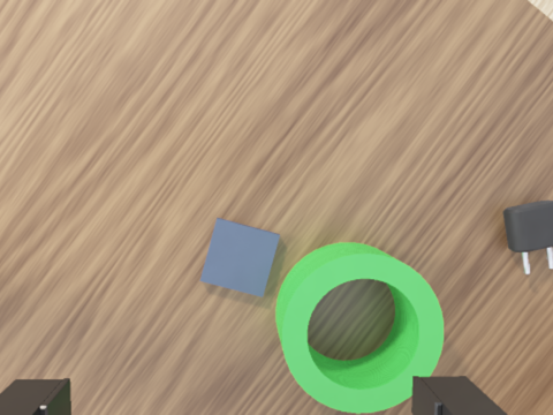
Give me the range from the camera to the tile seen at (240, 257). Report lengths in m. Approx. 0.35 metres.
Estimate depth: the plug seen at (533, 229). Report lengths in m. Approx. 0.35 metres.
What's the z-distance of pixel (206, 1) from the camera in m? Approx. 0.34 metres.
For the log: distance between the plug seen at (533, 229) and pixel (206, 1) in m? Approx. 0.29 metres.
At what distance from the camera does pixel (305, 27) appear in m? Approx. 0.34 metres.
